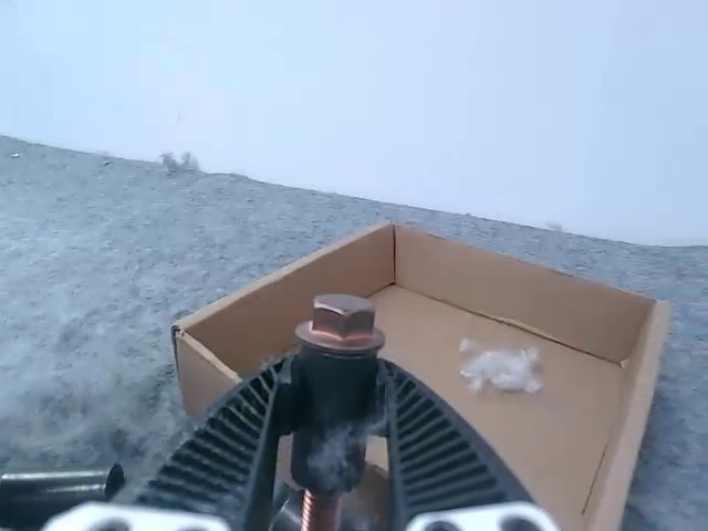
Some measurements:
Query: distance from camera to the cardboard box at 520,292? Report lengths in cm.
Result: Approx. 26.3 cm.
Query: Which sits further from the lens, the spot at pixel 424,100 or the black sleeve at 333,404?
Result: The spot at pixel 424,100.
Query: The spot at pixel 267,299 is how far from the camera? Report lengths in cm.
Result: Approx. 21.7 cm.
Query: Say how far the black sleeve at 333,404 is from the spot at pixel 674,136. Report lengths in cm.
Result: Approx. 36.6 cm.
Query: In this photo, does the spot at pixel 216,364 lie less than 30 cm from the point the shot was taken from?
Result: Yes.
Query: Which one is closer up, the spot at pixel 25,441 or the spot at pixel 261,431?
Result: The spot at pixel 261,431.
Query: does the spot at pixel 306,347 sit further than 30 cm away from the lens
Result: No.
Query: Estimate, in the real 3D scene, the distance from the cardboard box at 520,292 to the spot at pixel 267,299. Report lengths in cm.
Result: Approx. 13.3 cm.
